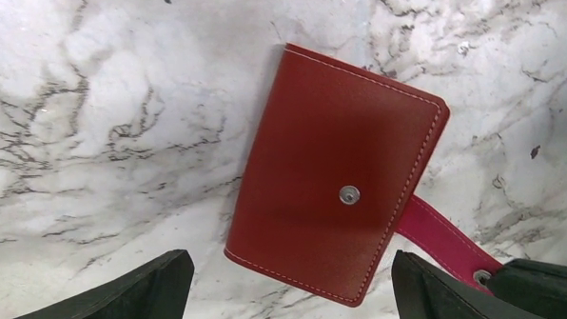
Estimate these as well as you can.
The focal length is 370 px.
Would the gripper need to travel left to come in line with the round metal snap near x=349, y=193, which stays still? True or false? false
which way must the pink-red strap near x=421, y=225 travel sideways to end up centred in the photo? left
